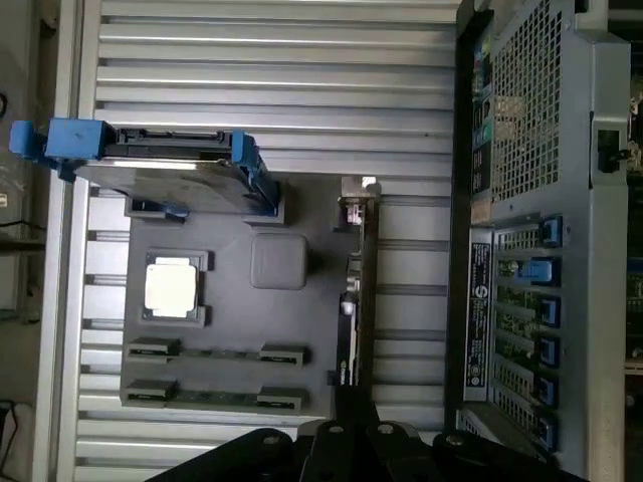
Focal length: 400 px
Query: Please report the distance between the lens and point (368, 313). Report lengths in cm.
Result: 34.0 centimeters
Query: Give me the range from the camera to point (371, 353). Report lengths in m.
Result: 0.345 meters
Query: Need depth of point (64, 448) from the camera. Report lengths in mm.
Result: 348 millimeters
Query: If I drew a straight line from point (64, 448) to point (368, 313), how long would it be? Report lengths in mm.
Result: 295 millimeters
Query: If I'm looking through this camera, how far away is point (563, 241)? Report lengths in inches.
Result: 7.8 inches
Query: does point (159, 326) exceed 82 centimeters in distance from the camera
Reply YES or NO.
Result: NO
